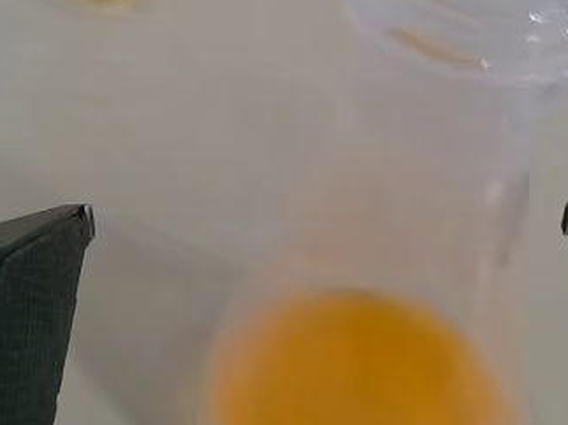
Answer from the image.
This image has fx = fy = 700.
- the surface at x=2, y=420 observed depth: 7 cm
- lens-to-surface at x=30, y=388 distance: 8 cm
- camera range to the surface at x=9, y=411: 7 cm
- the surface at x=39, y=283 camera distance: 8 cm
